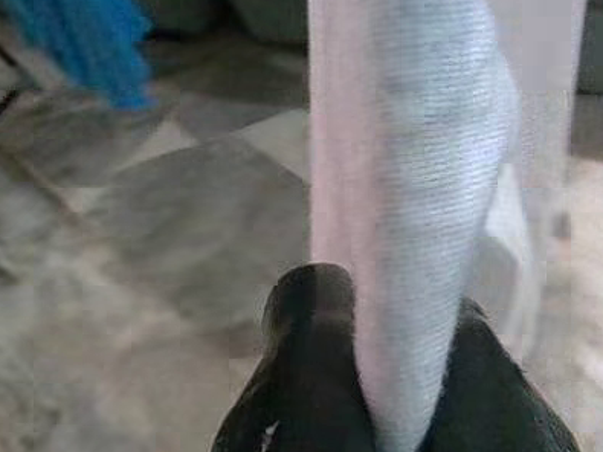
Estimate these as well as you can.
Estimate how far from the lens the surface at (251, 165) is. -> 40.9 inches
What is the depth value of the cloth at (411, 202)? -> 2.3 inches
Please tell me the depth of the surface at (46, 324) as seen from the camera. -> 37.1 inches
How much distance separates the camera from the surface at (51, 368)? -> 35.4 inches
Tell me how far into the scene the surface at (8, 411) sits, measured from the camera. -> 34.5 inches
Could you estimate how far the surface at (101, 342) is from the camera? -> 35.7 inches
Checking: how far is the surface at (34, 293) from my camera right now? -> 38.5 inches
